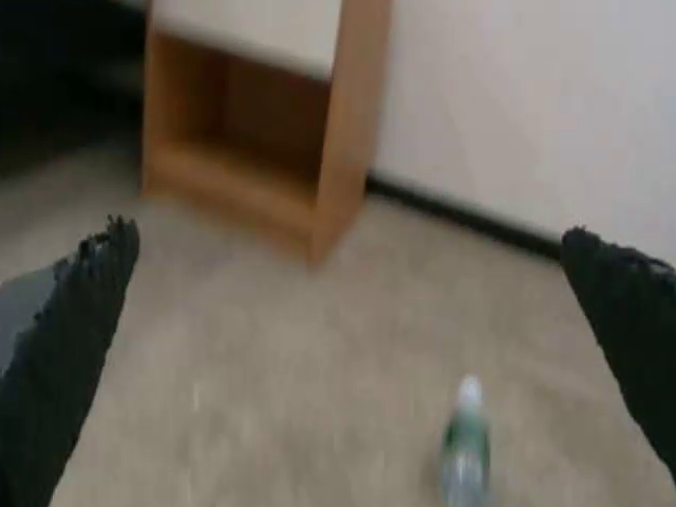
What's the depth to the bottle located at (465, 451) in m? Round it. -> 0.61
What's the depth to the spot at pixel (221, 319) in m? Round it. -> 0.79
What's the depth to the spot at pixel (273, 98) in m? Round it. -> 1.24
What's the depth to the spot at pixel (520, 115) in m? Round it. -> 1.15
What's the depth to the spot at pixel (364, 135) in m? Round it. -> 1.12
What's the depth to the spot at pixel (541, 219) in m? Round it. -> 1.19
